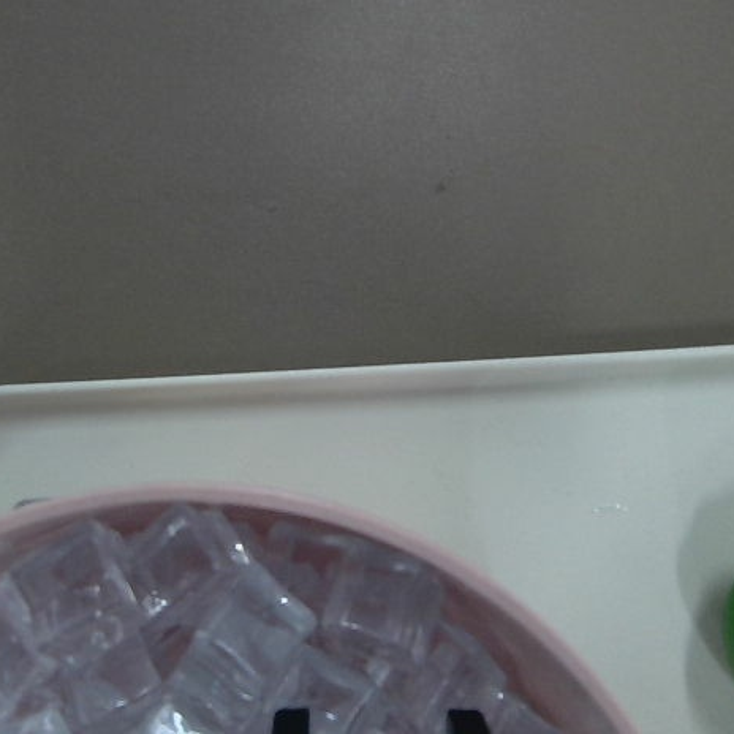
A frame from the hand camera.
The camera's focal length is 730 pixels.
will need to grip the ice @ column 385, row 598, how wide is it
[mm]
The ice @ column 385, row 598 measures 24 mm across.

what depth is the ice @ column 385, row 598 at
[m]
The camera is separated from the ice @ column 385, row 598 by 0.165 m.

